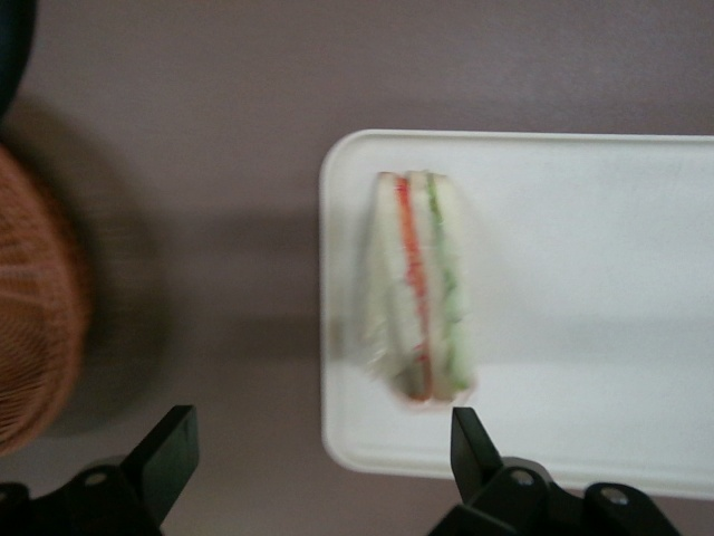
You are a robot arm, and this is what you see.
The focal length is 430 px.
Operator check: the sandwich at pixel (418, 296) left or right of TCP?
Right, judging by the image.
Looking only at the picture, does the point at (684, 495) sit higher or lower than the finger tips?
In the picture, the point at (684, 495) appears lower than the finger tips.
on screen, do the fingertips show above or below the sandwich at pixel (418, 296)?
In the image, the fingertips are below the sandwich at pixel (418, 296).
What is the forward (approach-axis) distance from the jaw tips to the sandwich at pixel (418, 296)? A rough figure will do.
9 cm from the fingertips.
